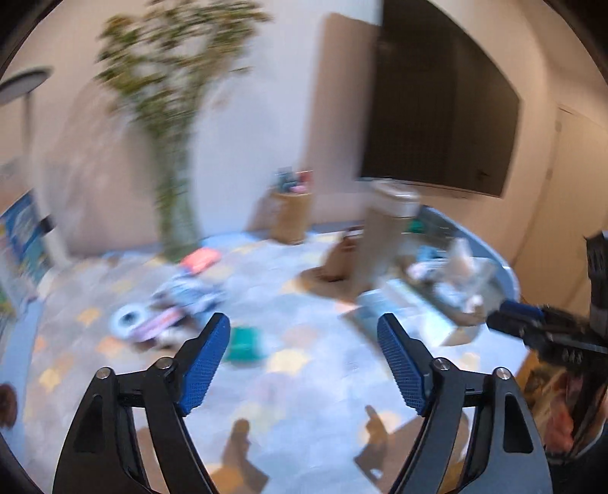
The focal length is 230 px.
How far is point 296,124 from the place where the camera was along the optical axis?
17.33 inches

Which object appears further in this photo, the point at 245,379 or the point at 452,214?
the point at 452,214

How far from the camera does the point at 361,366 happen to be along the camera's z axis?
0.279m

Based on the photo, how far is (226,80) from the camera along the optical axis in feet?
1.090

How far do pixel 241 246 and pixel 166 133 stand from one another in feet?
0.885

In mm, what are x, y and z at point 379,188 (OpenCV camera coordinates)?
(101, -85, 285)

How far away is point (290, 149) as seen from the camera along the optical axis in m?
0.469

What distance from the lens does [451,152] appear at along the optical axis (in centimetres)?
52.4

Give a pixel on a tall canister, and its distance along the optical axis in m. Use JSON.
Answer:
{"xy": [383, 232], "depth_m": 0.301}

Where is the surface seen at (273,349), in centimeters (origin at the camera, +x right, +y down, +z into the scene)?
(-3.8, 12.7, 29.1)

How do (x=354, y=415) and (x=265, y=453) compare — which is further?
(x=354, y=415)

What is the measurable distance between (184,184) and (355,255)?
1.054ft

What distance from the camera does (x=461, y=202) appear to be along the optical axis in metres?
0.849

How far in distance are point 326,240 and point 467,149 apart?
1.808 ft

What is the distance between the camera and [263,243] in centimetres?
49.1

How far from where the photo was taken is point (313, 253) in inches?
18.84

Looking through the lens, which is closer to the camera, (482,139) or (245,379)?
(245,379)

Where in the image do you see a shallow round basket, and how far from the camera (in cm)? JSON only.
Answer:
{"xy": [452, 289], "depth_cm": 32.5}

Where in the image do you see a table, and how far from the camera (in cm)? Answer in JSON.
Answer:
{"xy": [311, 384], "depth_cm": 25.5}

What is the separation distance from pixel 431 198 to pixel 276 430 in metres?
0.851
